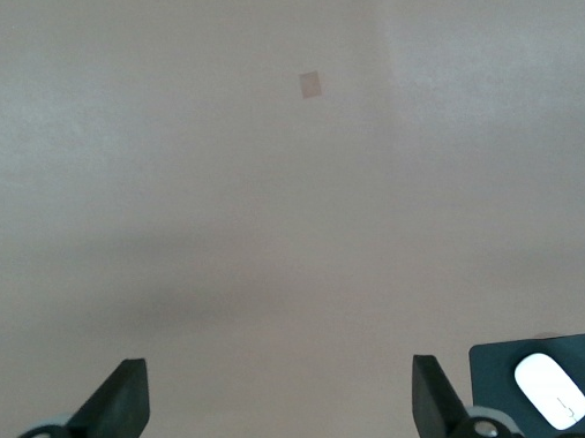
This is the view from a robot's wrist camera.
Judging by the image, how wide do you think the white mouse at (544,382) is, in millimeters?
I'd estimate 58 millimeters.
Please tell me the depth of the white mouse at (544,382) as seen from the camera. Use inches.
The depth is 22 inches.
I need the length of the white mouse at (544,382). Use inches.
Roughly 4 inches at its longest.
